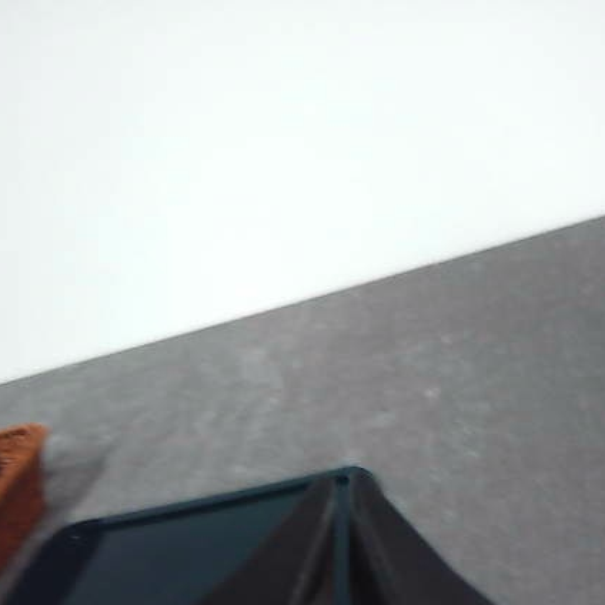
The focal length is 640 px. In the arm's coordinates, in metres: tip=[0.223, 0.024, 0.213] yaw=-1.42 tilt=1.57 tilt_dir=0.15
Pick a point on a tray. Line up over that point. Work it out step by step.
Tray: at (141, 585)
Going straight down, the gripper lands: below the image
Gap right in the image ≈ -0.203 m
Gap up in the image ≈ 0.231 m
Image right, in the arm's axes = (cos(yaw), sin(yaw)) = (cos(-1.42), sin(-1.42)) = (0.150, -0.989)
Image up, in the arm's axes = (-sin(yaw), cos(yaw)) = (0.989, 0.150)
Move = gap right × image right + gap up × image up = -0.203 × (0.150, -0.989) + 0.231 × (0.989, 0.150) = (0.198, 0.235) m
Target = tip + move = (0.223, 0.024) + (0.198, 0.235) = (0.421, 0.259) m
Length of the move = √(0.198² + 0.235²) = 0.307 m
Lined up before moving (within 0.02 m)? 0.307 ≥ 0.02, so no
